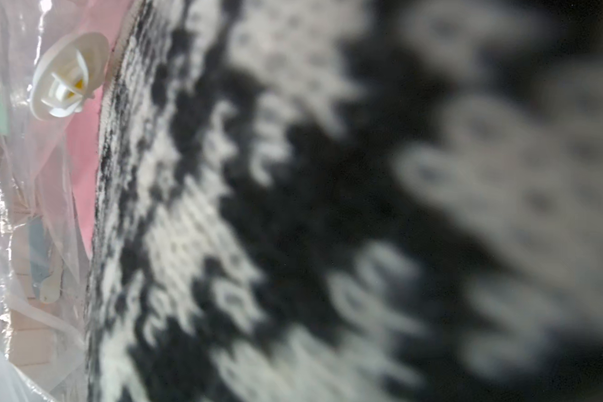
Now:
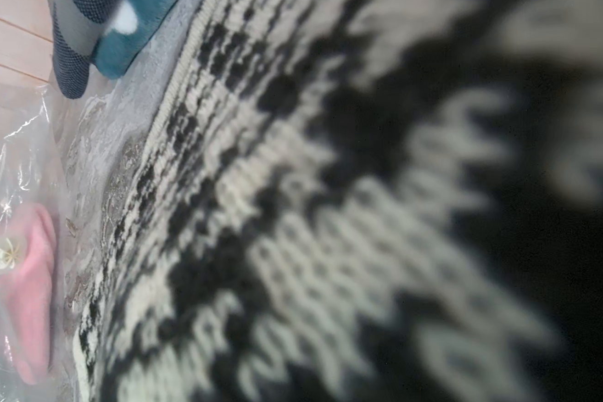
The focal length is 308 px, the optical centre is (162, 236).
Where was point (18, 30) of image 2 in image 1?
out of view
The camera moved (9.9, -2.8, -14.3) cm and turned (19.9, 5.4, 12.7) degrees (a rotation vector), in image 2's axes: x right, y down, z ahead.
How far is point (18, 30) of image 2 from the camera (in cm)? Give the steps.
Match in image 1: out of view, so can't triangulate
Depth ≈ 47.0 cm
